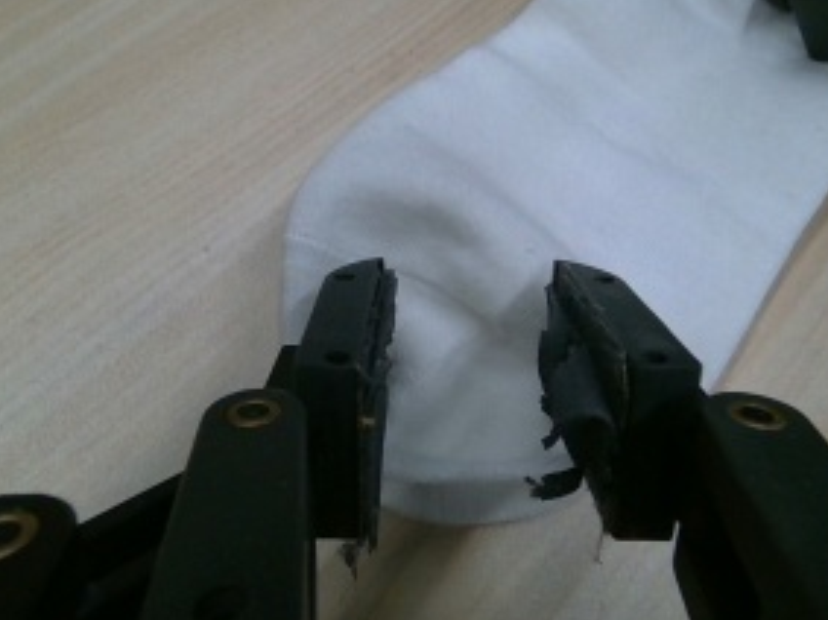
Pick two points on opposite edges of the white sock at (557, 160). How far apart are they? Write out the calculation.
True size: about 8.2 cm
Edge pixels: (462, 53), (730, 355)
Size in the image = sqrt((730 - 462)^2 + (355 - 53)^2) = 404 px
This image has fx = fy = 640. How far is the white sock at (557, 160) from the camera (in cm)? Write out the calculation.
Distance = focal length * true size / size in the image = 640 * 8.2 / 404 = 13.0 cm
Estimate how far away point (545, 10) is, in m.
0.16
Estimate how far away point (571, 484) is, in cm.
9.6
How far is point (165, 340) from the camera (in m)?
0.12
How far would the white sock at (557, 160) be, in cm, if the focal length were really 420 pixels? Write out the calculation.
Distance = focal length * true size / size in the image = 420 * 8.2 / 404 = 8.5 cm
